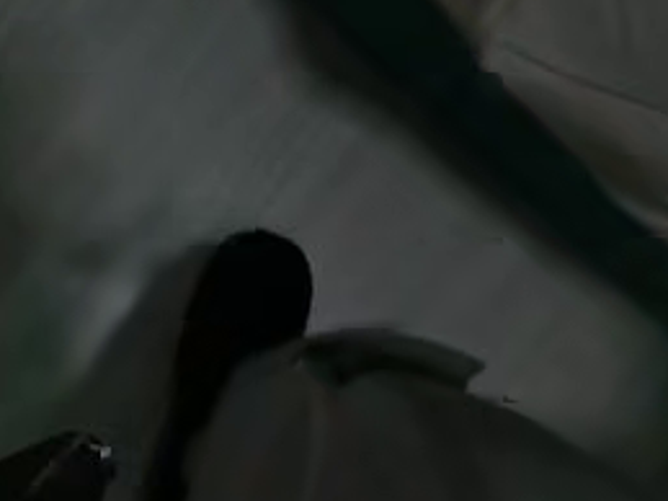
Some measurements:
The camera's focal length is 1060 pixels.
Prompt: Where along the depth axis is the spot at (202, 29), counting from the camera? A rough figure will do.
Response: 23 inches.

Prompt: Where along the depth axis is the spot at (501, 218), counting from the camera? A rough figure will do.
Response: 23 inches.

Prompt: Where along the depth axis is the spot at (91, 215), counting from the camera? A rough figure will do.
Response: 23 inches.

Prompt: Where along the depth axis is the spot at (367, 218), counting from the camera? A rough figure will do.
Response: 24 inches.

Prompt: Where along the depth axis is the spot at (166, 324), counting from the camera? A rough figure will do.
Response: 23 inches.

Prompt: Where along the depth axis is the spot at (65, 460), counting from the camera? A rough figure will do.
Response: 4 inches.

